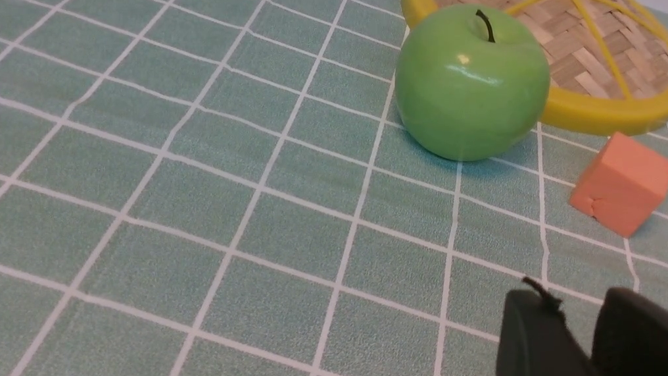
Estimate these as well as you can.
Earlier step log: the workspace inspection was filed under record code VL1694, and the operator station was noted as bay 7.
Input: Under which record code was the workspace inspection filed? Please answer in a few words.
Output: Record code VL1694.
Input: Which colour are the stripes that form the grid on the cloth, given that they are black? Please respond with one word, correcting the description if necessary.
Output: White.
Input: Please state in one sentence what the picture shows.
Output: The picture shows a green apple, an orange block and part of a yellow-rimmed woven item on a green checked cloth, with dark shapes in the lower right corner.
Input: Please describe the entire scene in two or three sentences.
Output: A green cloth with a grid of pale lines covers the surface. Towards the upper right, a green apple with a dark stem rests beside a woven item with a yellow rim, and an orange block lies to the right of the apple. Dark shapes, which appear to include the gripper, are visible in the lower right corner.
Input: What depth does the camera see the glossy green apple seen at x=470, y=82 at?
Output: 28.3 centimeters
